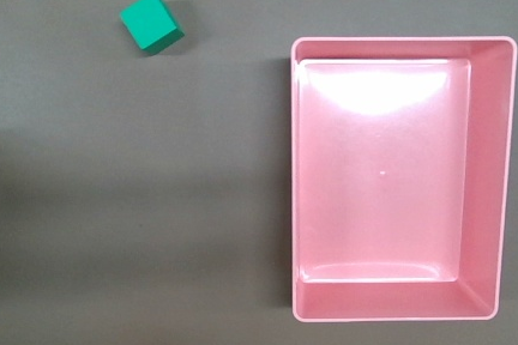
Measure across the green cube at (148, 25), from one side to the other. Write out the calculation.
True size ≈ 5.0 cm
Edges: (133, 36), (169, 12)
Size in the image = √((169 − 133)² + (36 − 12)²) = 43 px
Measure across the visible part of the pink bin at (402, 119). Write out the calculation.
True size ≈ 32.4 cm
Edges: (404, 38), (404, 319)
Size in the image = 319 − 38 = 281 px
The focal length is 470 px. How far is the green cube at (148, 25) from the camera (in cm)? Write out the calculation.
Distance = focal length × true size / size in the image = 470 × 5.0 / 43 = 54.7 cm
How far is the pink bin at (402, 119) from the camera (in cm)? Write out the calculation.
Distance = focal length × true size / size in the image = 470 × 32.4 / 281 = 54.2 cm
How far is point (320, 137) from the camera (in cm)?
60.3
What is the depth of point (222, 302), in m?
0.645
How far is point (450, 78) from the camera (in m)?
0.589
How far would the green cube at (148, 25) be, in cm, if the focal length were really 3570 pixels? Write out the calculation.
Distance = focal length × true size / size in the image = 3570 × 5.0 / 43 = 415.1 cm
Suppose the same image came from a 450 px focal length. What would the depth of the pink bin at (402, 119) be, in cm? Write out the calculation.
Distance = focal length × true size / size in the image = 450 × 32.4 / 281 = 51.9 cm
